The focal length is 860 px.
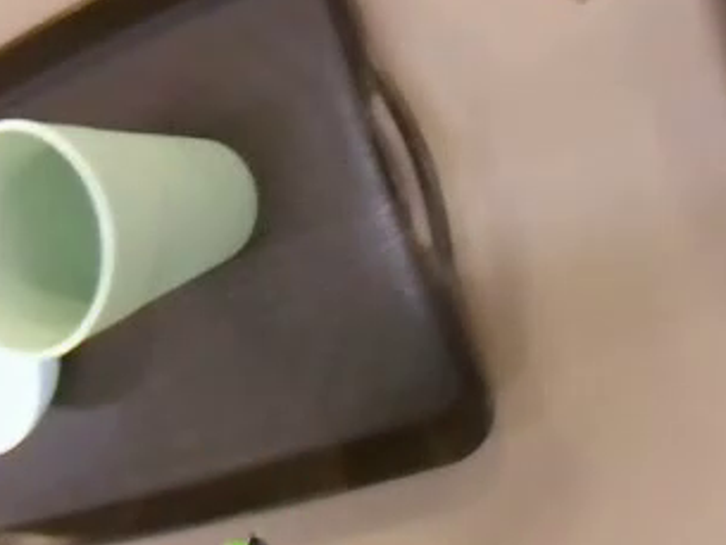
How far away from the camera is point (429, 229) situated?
1.380 ft

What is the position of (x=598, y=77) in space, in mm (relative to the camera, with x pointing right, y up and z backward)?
(113, 94, -397)

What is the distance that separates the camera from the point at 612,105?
39.9cm

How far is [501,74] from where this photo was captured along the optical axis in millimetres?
404

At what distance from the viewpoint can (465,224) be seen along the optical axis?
420 millimetres

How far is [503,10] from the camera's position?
39.8 cm

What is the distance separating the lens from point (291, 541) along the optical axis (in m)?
0.465

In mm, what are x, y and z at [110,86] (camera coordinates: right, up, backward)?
(-131, 94, -425)

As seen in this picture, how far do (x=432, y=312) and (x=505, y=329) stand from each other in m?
0.038

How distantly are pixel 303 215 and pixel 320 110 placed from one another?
0.052m

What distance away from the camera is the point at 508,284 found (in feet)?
1.386

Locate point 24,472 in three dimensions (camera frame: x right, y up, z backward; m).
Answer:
(-0.198, -0.117, -0.472)

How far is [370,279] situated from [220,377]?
9.5cm

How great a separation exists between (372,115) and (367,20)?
47mm

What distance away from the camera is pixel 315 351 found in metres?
0.436

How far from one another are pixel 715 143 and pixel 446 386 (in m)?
0.180

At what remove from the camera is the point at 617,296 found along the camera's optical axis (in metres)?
0.417

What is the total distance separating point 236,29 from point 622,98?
19.2 centimetres
